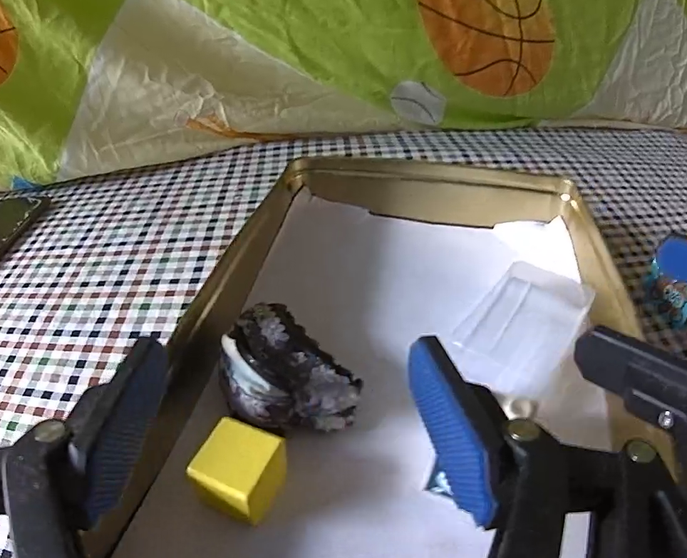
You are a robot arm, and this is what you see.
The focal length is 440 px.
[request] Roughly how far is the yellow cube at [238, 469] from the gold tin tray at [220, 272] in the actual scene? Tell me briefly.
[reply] Around 102 mm.
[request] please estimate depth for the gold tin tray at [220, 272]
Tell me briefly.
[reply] Approximately 207 mm.
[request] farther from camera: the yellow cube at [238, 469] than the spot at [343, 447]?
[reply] no
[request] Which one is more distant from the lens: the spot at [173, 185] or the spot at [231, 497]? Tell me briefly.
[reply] That's the spot at [173, 185].
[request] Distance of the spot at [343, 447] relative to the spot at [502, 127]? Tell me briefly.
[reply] Somewhere around 396 mm.
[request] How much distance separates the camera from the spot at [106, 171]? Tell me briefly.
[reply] Roughly 381 mm.
